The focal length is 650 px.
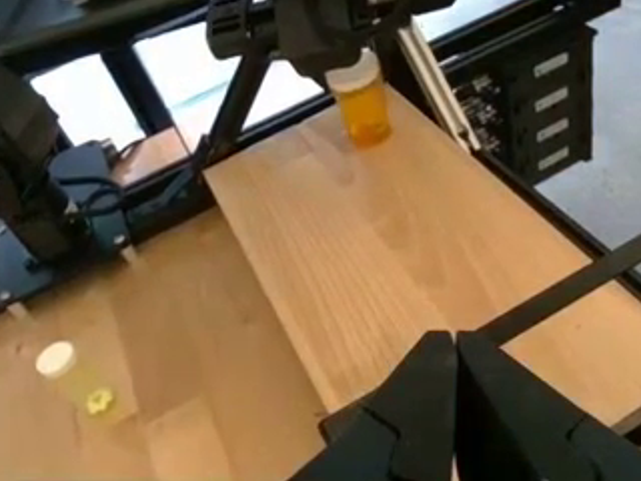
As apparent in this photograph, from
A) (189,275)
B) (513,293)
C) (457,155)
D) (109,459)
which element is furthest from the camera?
(189,275)

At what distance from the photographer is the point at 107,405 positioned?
1.651ft

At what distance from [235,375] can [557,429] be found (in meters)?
0.44

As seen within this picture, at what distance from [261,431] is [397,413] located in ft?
1.29

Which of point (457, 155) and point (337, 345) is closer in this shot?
point (337, 345)

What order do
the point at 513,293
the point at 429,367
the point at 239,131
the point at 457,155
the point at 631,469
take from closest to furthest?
the point at 631,469, the point at 429,367, the point at 513,293, the point at 457,155, the point at 239,131

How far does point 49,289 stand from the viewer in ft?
1.99

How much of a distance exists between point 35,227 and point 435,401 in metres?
0.58

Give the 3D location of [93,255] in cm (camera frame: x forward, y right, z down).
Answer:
(61.0, -20.2, 1.4)

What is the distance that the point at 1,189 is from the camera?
1.813 feet

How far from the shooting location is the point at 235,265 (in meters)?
0.58

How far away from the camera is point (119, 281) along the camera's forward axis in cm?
61.0

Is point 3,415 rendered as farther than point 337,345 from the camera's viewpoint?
Yes

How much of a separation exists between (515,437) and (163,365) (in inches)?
18.90

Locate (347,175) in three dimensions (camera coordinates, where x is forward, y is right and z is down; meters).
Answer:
(0.550, 0.024, -0.055)

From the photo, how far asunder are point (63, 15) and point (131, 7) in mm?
97

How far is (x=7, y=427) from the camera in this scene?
0.52 meters

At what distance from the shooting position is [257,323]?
52.3 cm

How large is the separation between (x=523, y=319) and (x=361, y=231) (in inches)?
10.63

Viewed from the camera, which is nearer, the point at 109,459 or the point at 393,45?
the point at 109,459

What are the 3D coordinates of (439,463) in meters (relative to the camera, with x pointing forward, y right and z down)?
(0.062, 0.012, 0.022)

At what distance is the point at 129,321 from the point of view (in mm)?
566

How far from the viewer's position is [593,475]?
58 millimetres
